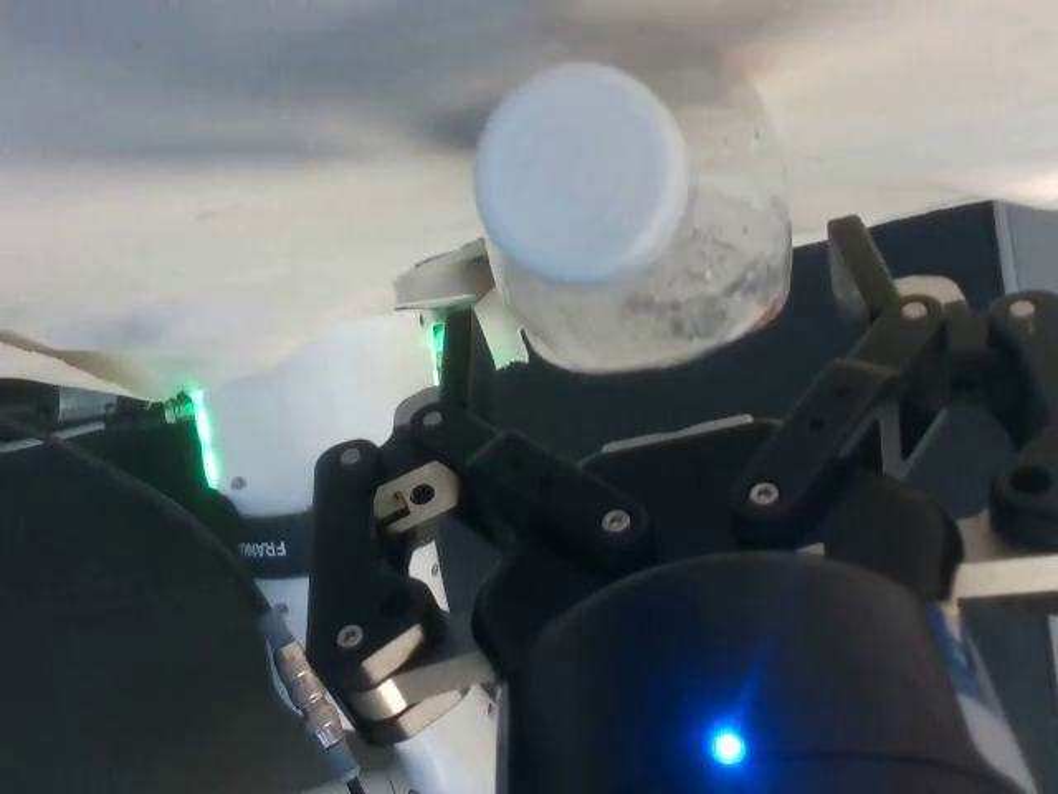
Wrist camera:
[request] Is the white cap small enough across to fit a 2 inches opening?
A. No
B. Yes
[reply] B
